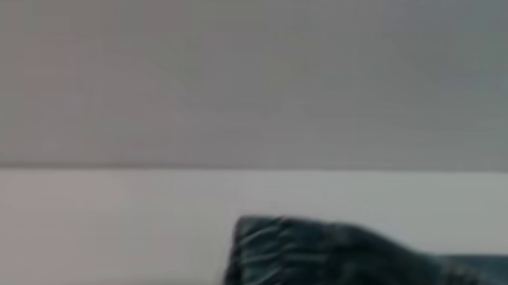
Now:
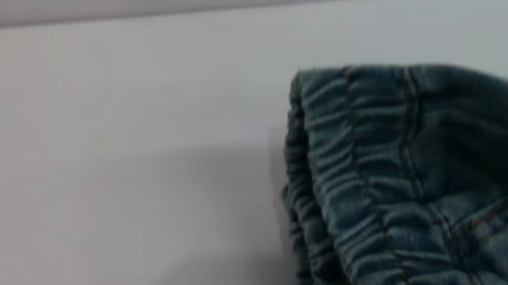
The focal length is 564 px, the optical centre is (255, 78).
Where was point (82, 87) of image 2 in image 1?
[71, 243]
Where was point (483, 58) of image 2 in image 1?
[432, 247]
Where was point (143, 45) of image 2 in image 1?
[131, 208]
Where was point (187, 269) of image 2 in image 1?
out of view
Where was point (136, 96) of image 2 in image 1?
[120, 255]
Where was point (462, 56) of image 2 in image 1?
[413, 242]
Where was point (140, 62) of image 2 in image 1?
[127, 223]
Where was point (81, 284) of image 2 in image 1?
out of view
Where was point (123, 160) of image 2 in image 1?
out of view
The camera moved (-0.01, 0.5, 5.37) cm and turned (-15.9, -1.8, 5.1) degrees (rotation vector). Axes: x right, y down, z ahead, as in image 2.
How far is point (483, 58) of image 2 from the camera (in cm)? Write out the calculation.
Same point in image 1: (432, 247)
Lens distortion: small
With the camera's turn undone = (432, 247) rotated by (15.9, 1.8, -5.1) degrees = (452, 70)
Disparity in x = 452 - 483 = -31 px
Pixels from centre = 452 - 255 = 197 px
Depth = (focal length * move right - pixels from centre * move ahead) / disparity = (564 * (-0.01) - 197 * 5.37) / (-31) = (-5.64 - 1057.89) / (-31) = -1063.53 / (-31) = 34.3 cm
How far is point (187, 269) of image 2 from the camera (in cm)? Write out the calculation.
Same point in image 1: out of view, so can't triangulate
Depth by eye ≈ 25.6 cm
